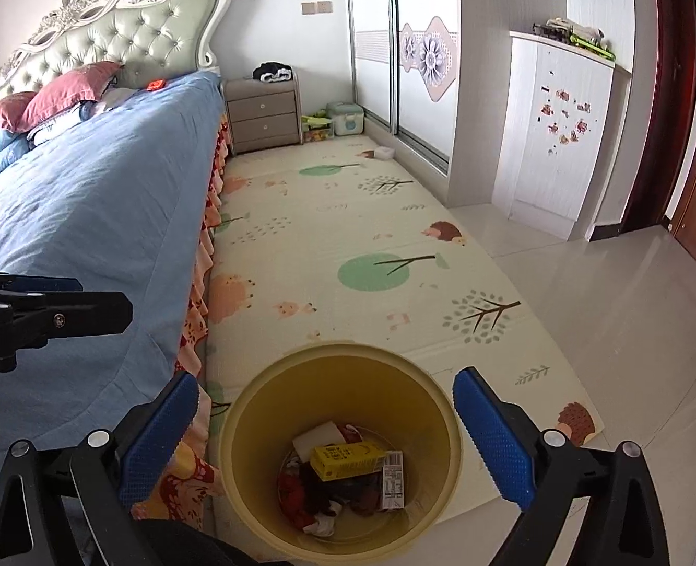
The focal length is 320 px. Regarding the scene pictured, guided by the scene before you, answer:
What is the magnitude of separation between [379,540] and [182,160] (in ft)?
2.910

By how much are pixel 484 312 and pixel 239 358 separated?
639 millimetres

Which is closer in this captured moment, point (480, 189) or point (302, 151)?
point (480, 189)

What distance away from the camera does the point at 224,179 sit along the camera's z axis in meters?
1.434

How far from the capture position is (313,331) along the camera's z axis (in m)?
0.780

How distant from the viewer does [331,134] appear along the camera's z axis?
1859 mm

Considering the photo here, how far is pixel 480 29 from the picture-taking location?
29.86 inches

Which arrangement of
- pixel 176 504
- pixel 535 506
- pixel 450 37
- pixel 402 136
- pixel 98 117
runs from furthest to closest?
1. pixel 402 136
2. pixel 98 117
3. pixel 450 37
4. pixel 176 504
5. pixel 535 506

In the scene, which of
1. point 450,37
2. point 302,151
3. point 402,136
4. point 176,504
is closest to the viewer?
point 176,504

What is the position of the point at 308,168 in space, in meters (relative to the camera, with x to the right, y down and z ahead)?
(-0.185, -0.561, 1.490)

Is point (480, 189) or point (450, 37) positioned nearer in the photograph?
point (450, 37)

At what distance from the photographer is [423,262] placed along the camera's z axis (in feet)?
3.163

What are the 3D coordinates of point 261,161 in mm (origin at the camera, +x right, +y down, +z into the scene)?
(-454, -651, 1592)

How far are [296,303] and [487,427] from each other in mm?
779

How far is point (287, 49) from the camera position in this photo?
1.632 metres

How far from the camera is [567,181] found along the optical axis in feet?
3.057

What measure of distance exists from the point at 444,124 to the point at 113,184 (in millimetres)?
1162

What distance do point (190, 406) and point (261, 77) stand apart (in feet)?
6.084

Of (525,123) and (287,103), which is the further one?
(287,103)

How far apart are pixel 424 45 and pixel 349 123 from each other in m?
0.853

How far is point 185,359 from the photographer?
0.534 meters

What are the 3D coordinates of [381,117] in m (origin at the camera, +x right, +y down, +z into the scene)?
(0.205, -0.928, 1.638)

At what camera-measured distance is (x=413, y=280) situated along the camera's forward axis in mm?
905
